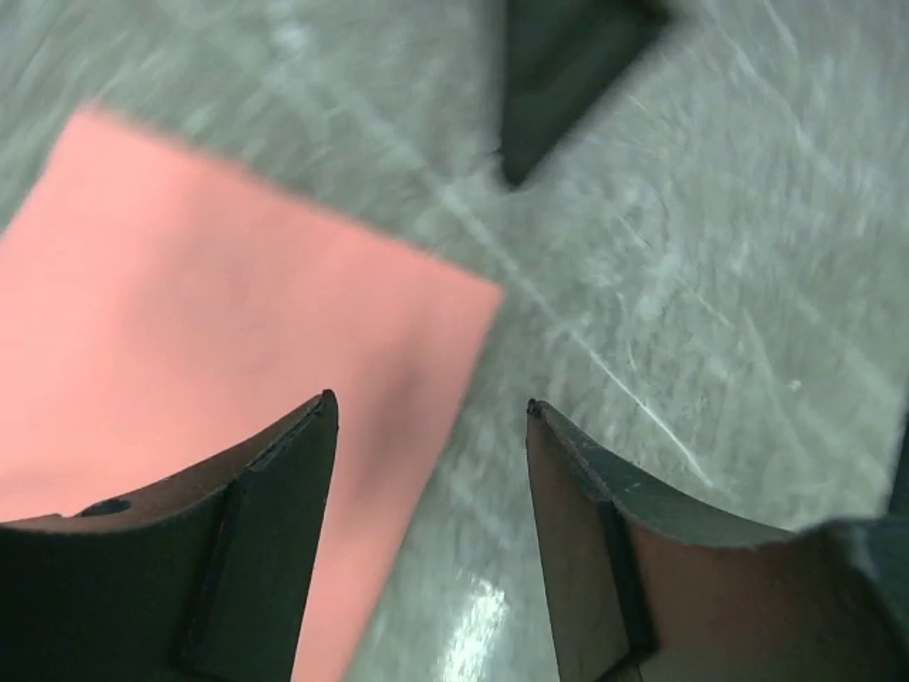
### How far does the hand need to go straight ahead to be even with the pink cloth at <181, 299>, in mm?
114 mm.

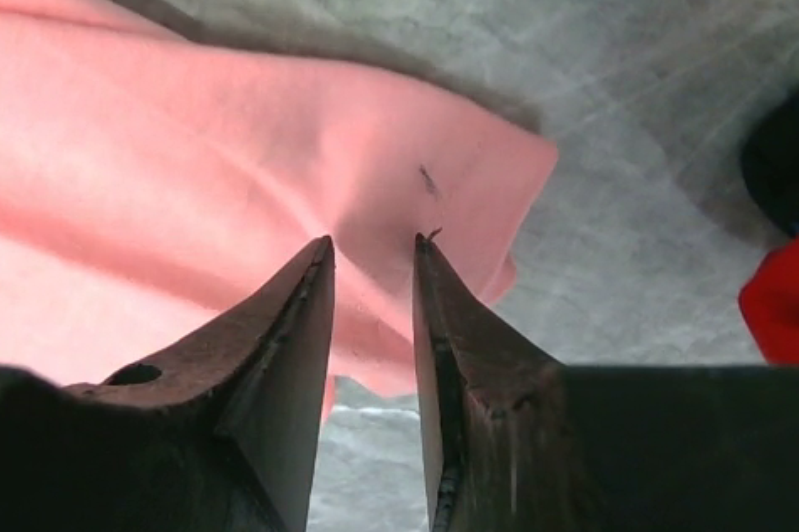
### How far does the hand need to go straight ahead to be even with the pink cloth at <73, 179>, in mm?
10 mm.

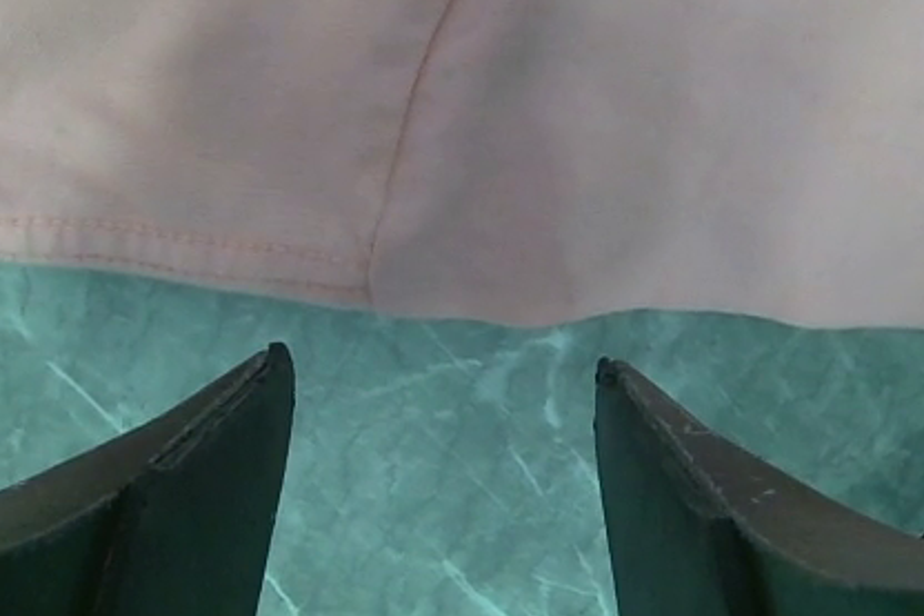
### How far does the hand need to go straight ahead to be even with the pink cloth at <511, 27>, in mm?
49 mm.

